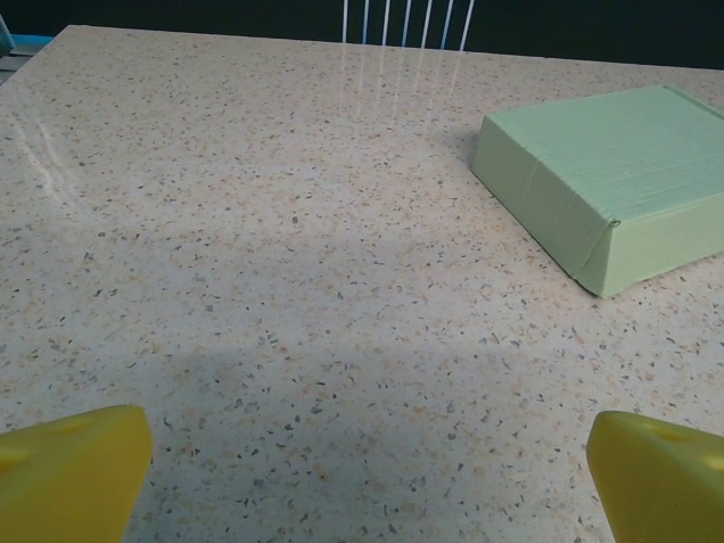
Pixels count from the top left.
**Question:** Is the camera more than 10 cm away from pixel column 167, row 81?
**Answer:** yes

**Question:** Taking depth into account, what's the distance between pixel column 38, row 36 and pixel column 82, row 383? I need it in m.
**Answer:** Roughly 0.389 m in a straight line.

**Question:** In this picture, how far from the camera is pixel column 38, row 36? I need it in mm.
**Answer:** I'd estimate 399 mm.

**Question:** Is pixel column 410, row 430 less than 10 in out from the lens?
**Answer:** yes

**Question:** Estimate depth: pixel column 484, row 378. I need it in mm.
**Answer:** I'd say 188 mm.

